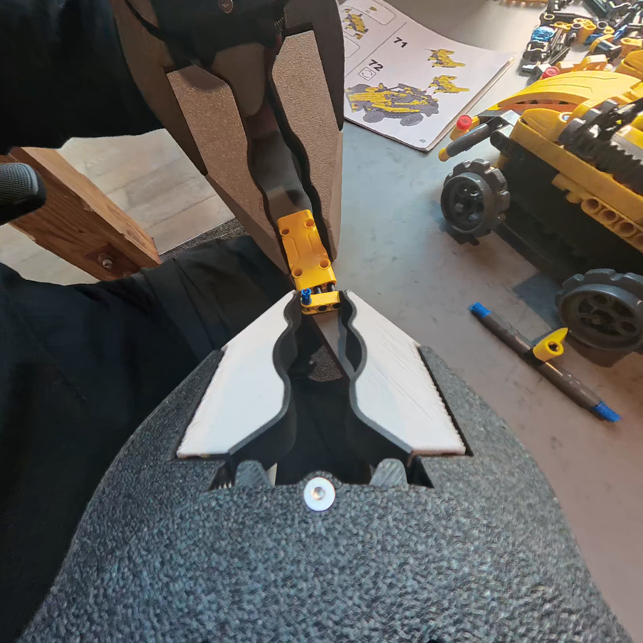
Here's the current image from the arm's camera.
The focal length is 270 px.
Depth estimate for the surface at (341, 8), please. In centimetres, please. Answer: That's 24.4 centimetres.
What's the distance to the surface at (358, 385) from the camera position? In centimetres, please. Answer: Its depth is about 8.0 centimetres.
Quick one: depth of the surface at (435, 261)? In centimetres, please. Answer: That's 15.8 centimetres.
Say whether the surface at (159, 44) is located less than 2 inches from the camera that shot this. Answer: nope
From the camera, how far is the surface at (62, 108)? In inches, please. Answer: Roughly 8.3 inches from the viewpoint.
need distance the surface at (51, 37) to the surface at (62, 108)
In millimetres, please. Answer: The distance is about 45 millimetres.
